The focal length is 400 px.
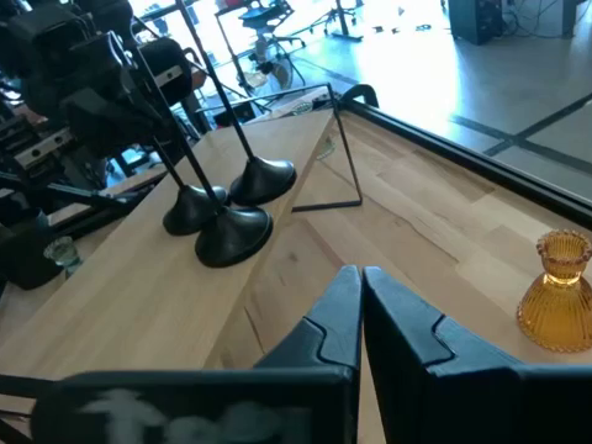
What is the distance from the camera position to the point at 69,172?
379 millimetres

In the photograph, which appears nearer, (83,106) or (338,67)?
(83,106)

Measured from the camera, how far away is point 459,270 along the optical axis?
1.380ft

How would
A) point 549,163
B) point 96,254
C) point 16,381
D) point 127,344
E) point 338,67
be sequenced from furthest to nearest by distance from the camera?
point 338,67, point 549,163, point 96,254, point 127,344, point 16,381

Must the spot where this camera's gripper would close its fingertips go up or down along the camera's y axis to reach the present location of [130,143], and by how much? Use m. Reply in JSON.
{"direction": "up", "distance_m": 0.085}

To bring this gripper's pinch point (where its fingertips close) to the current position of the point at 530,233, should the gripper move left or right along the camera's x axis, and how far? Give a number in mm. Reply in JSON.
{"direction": "right", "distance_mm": 240}

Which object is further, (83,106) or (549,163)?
(549,163)

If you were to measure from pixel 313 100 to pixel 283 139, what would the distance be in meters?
0.10

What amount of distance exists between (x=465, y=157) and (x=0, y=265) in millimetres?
729

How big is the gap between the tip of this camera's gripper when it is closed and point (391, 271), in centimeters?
36.0

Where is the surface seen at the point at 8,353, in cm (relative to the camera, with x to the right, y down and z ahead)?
(-22.0, 10.1, 32.6)

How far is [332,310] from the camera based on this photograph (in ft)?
0.25

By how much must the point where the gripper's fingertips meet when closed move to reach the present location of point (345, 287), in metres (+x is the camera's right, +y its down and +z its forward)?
(-0.009, -0.004, -0.019)

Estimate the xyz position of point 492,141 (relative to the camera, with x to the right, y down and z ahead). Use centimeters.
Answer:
(106.3, -43.7, 208.6)

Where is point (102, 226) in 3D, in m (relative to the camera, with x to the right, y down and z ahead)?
(-0.371, 0.009, 0.810)

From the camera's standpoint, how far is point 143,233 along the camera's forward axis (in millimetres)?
408

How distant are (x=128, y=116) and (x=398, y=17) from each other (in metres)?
4.38

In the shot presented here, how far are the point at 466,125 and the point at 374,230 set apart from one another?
2.08 metres

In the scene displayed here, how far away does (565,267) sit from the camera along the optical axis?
0.931ft

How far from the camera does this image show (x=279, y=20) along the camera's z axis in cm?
393.0

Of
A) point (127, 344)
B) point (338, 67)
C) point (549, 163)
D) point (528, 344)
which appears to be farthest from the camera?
point (338, 67)

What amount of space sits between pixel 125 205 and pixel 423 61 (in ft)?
10.50

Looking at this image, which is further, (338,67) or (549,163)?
(338,67)

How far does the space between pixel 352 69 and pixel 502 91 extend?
153.8 cm

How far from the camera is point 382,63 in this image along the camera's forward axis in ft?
11.79

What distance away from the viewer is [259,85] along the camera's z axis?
342.6cm

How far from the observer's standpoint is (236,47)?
11.635ft
